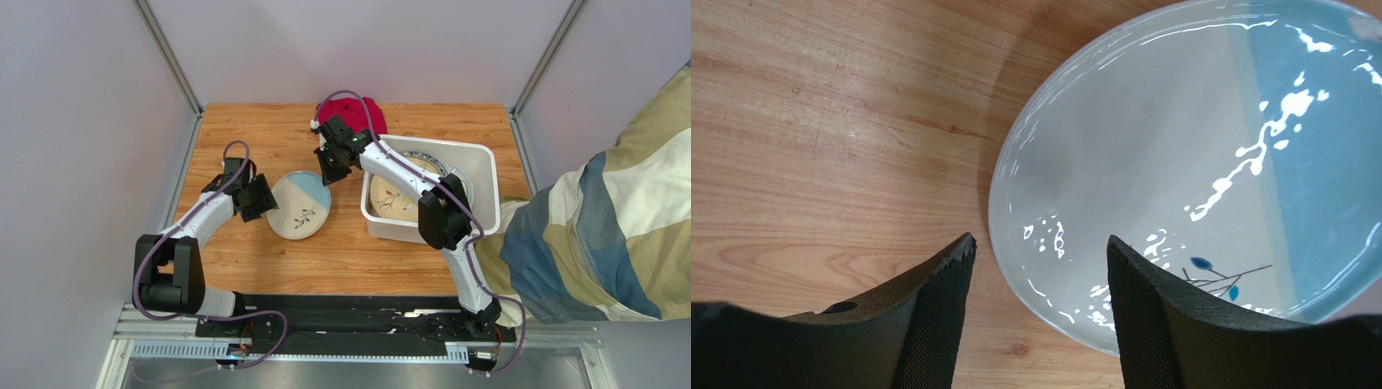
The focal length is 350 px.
which is deeper the plate @ <1178, 162> or the surface at <1197, 251>
the surface at <1197, 251>
Estimate how far from the lens the surface at <1300, 192> is. (in cm) Round it.
roughly 21 cm
what depth is the surface at <1343, 62> at
(in cm) Round it.
roughly 18 cm
Between the surface at <1086, 348> and the surface at <893, 373>, which is at greater depth?
the surface at <1086, 348>
How far off is the surface at <977, 182> from whoever took this picture in cm? Round it.
roughly 18 cm
Please report the distance between the lens and the surface at <1136, 293>. (in cm) Round it.
roughly 10 cm
